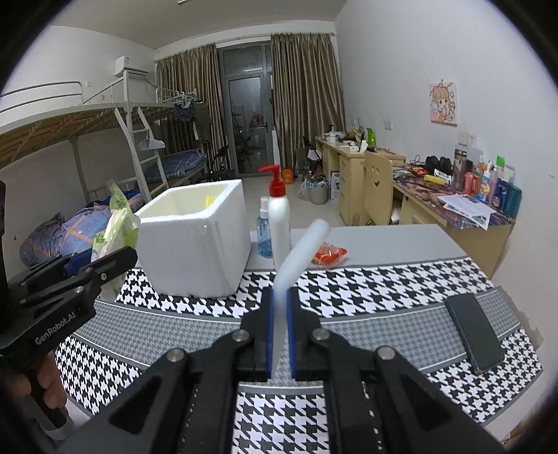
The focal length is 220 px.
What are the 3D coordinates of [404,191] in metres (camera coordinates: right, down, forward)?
(0.566, -0.211, 0.832)

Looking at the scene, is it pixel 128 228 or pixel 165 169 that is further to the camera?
pixel 165 169

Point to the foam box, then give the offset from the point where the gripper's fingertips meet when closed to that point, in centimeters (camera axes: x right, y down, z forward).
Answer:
(195, 241), offset (-12.0, -3.2, 16.0)

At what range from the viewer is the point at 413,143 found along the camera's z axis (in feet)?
4.69

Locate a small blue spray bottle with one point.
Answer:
[264,231]

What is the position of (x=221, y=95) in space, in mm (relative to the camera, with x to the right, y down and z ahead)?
(-1018, -2517, 3068)

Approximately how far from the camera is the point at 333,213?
236.1 cm

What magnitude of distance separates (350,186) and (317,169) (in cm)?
132.7

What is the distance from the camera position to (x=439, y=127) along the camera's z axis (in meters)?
1.03

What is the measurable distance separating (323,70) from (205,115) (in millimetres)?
2180

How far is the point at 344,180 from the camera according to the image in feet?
6.34

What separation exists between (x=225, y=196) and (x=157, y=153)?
1988 millimetres

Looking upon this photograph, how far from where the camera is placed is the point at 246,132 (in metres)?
3.57

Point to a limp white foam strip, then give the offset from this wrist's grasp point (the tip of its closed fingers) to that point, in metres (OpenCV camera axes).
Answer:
(296,255), offset (0.010, -0.026, 0.005)

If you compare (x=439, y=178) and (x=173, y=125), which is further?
(x=173, y=125)

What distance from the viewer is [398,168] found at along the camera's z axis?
3.674ft

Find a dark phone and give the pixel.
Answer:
(474, 335)

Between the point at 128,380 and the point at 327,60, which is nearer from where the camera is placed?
the point at 128,380

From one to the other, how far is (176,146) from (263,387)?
421.1 cm

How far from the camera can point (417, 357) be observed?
0.716ft

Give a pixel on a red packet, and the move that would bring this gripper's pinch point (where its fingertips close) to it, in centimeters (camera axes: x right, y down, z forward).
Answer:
(328, 255), offset (9.4, -0.3, 27.9)

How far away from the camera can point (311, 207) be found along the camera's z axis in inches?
99.88

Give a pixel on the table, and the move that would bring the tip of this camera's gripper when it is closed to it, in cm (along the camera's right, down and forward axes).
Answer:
(370, 290), offset (16.0, 5.6, 21.8)
